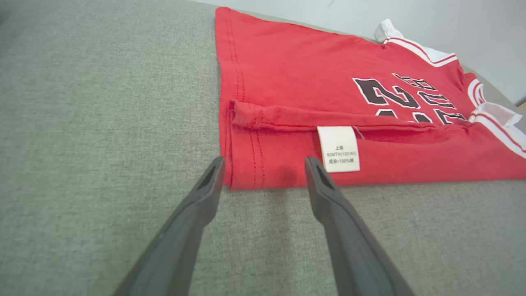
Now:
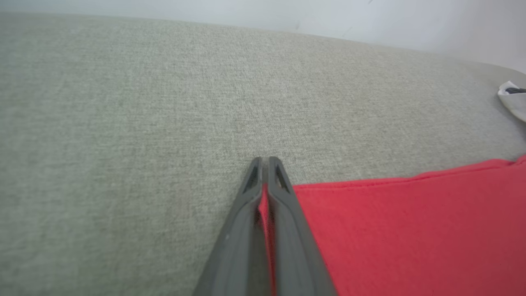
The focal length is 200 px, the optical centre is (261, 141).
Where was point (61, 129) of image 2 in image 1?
[133, 17]
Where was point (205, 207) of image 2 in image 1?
[194, 44]
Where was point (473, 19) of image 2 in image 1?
[405, 28]
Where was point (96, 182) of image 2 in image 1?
[149, 31]
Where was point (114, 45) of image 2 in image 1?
[154, 0]
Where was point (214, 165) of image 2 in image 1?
[200, 35]
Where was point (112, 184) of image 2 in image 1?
[156, 33]
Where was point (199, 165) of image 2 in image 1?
[193, 34]
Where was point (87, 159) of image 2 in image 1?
[145, 26]
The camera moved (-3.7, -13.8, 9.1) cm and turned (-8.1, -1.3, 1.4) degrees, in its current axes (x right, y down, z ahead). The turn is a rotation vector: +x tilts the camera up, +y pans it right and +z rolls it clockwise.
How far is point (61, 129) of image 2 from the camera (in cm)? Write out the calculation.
In image 1: (133, 17)
Lens distortion: too large to triangulate
Depth by eye ≈ 8.3 cm
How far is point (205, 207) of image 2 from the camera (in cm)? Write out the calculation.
In image 1: (194, 44)
Lens distortion: small
With the camera's turn undone = (194, 44) rotated by (8.1, 1.3, -1.4) degrees = (191, 9)
Shift in y = 9 − 207 = -198 px
Pixels from centre = 9 − 141 = -132 px
Depth = (focal length × move down − pixels from centre × move ahead) / shift = (200 × (-13.8) − (-132) × 9.1) / (-198) = (-2760 − (-1201.2)) / (-198) = -1558.8 / (-198) = 7.9 cm
